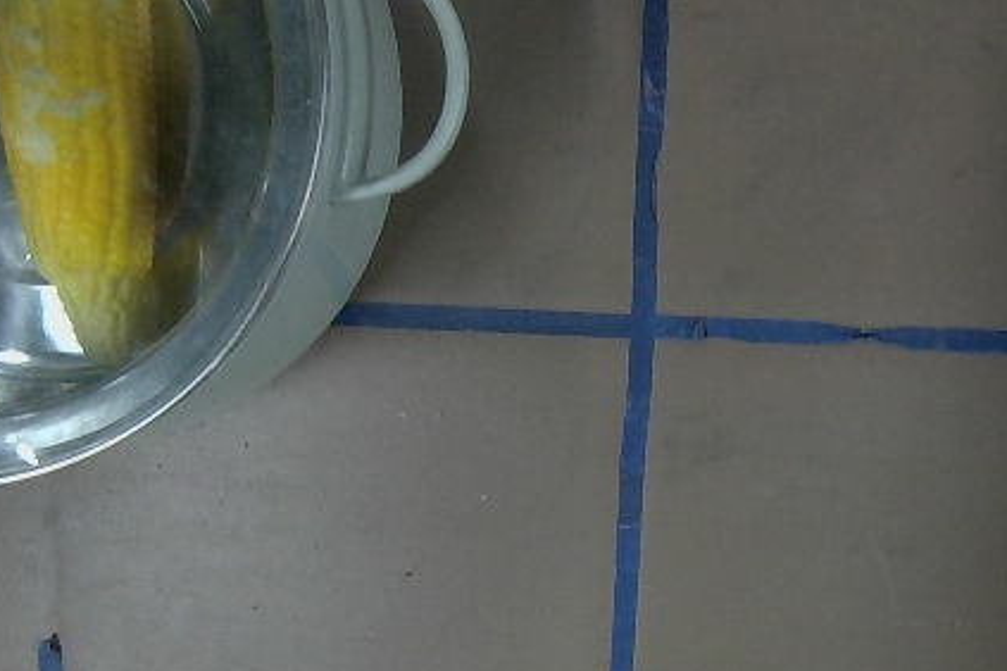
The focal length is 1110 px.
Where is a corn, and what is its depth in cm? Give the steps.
Pixel: (72, 93)
Endpoints: (2, 138), (155, 118)
Apparent size = √((155 - 2)² + (138 - 118)²) = 154 px
True size ≈ 4.6 cm
Distance from the camera = focal length × true size / apparent size = 1110 × 4.6 / 154 = 33.2 cm
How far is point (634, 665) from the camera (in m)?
0.483
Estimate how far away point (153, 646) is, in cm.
47.7
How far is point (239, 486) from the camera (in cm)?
46.2
